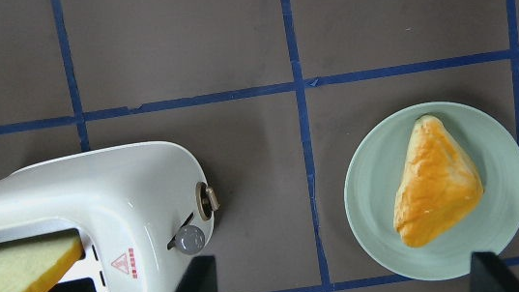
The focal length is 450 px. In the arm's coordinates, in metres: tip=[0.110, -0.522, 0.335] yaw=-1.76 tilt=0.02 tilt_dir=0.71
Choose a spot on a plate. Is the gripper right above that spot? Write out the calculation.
Plate: pixel (377, 163)
Where the gripper would land: (324, 131)
Gap right in the picture ≈ 0.059 m
Gap up in the picture ≈ -0.037 m
Picture right, in the arm's axes = (cos(yaw), sin(yaw)) = (cos(-1.76), sin(-1.76)) = (-0.188, -0.982)
Picture up, in the arm's axes = (-sin(yaw), cos(yaw)) = (0.982, -0.188)
Move = gap right * picture right + gap up * picture up = 0.059 * (-0.188, -0.982) + (-0.037) * (0.982, -0.188) = (-0.047, -0.051) m
Goal = tip + move = (0.110, -0.522) + (-0.047, -0.051) = (0.063, -0.573) m
Distance to move = sqrt((-0.047)^2 + (-0.051)^2) = 0.069 m
Lined up (within 0.02 m)? 0.069 >= 0.02, so no
